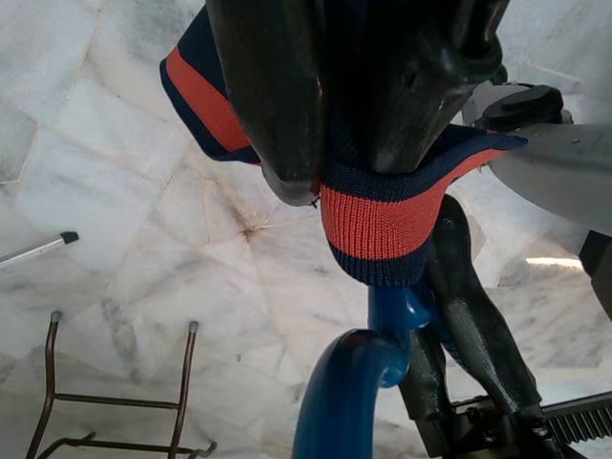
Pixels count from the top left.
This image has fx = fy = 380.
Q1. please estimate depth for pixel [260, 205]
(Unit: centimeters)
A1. approx. 90.8 cm

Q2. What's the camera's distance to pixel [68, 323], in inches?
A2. approx. 44.2 in

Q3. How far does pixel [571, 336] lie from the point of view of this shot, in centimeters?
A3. approx. 108.8 cm

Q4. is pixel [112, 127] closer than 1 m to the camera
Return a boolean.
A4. true

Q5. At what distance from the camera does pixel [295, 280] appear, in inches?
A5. approx. 40.3 in

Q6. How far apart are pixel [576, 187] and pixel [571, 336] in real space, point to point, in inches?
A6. approx. 41.2 in

